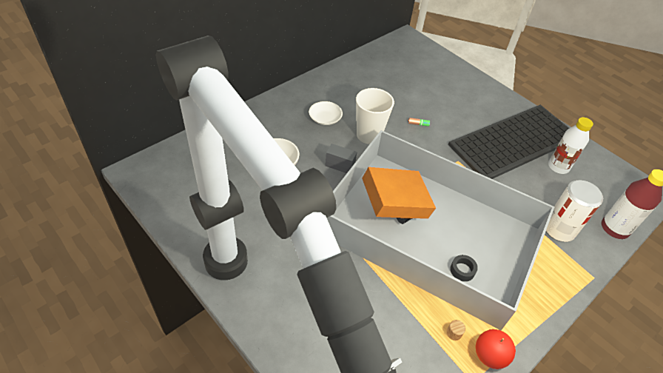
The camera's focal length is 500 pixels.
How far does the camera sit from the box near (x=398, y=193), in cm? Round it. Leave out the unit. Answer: 94
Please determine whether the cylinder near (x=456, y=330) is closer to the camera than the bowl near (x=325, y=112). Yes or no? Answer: Yes.
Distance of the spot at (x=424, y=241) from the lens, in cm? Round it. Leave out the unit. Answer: 99
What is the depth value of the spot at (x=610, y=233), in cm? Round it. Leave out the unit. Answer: 104
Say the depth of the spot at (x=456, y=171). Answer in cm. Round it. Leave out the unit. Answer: 105
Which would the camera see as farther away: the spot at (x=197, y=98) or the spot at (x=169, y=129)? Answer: spot at (x=169, y=129)
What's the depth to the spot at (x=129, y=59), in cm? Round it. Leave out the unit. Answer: 94
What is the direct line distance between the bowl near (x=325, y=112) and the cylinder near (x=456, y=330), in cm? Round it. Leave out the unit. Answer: 60
